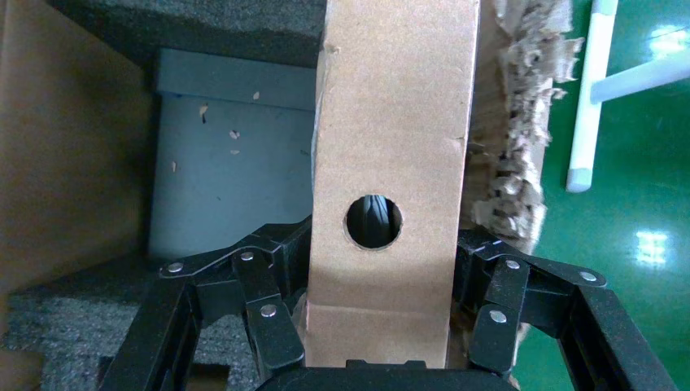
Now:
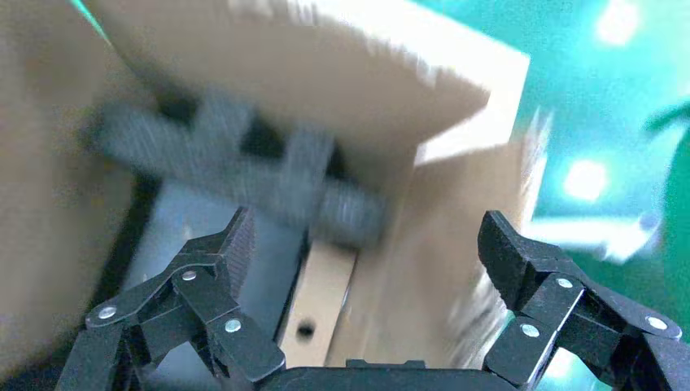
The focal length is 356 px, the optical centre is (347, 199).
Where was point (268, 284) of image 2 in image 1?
[293, 155]
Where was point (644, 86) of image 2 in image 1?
out of view
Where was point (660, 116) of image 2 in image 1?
out of view
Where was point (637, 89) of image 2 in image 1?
out of view
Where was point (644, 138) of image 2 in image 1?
out of view
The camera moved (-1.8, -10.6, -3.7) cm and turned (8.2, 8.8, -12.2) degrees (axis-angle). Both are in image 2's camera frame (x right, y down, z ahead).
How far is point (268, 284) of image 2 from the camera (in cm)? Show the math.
Match in image 1: (293, 155)
Lens distortion: small
Corrected for the turn = (293, 155) rotated by (-8.2, -8.8, 12.2) degrees = (242, 189)
Disparity in y = 189 - 284 = -95 px
Pixels from centre = 189 - 199 = -10 px
Depth = (focal length × move down - pixels from centre × move ahead) / disparity = (356 × (-10.6) - (-10) × (-3.7)) / (-95) = (-3773.6 - 37) / (-95) = -3810.6 / (-95) = 40.1 cm
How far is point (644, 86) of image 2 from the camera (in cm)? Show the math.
Match in image 1: out of view, so can't triangulate
Depth ≈ 48.7 cm
